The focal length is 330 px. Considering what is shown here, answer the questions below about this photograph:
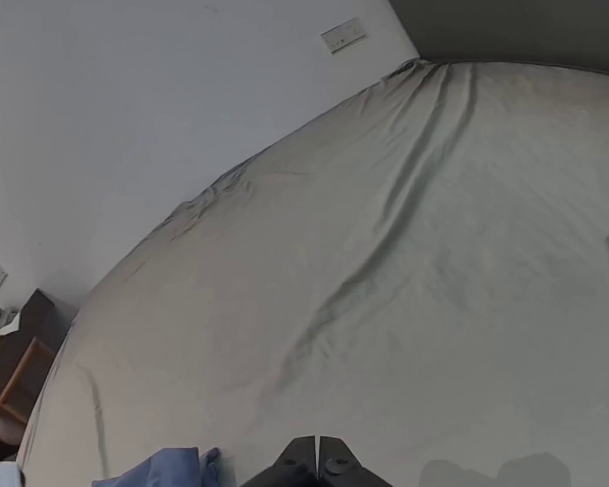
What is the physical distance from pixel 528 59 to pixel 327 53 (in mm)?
826

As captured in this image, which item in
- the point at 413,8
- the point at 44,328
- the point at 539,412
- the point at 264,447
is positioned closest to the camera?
the point at 539,412

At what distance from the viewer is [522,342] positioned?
0.771ft

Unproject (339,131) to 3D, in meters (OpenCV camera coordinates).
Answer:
(0.104, -0.352, 1.009)

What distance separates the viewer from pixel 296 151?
109.1 cm

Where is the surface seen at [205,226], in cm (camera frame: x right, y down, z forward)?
(-31.0, -5.8, 102.2)

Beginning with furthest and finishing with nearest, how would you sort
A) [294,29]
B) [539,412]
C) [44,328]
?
[44,328], [294,29], [539,412]

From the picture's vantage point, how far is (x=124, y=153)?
1.330m

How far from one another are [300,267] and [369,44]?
1.205m

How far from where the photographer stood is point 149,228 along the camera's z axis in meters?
1.498

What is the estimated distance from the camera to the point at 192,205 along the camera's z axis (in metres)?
1.364

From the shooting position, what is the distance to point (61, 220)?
1391mm

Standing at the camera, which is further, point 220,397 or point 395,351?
point 220,397

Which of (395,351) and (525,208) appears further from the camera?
(525,208)

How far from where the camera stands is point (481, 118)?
58.4cm

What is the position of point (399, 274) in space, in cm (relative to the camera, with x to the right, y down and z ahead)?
(11.3, 3.5, 38.7)

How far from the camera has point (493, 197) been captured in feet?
1.295

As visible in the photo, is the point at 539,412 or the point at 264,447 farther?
the point at 264,447

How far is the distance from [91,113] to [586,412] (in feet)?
5.594

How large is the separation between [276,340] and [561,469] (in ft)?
1.135

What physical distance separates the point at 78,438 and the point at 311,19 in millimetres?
1575

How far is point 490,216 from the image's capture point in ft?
1.220

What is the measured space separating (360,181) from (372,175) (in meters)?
0.025
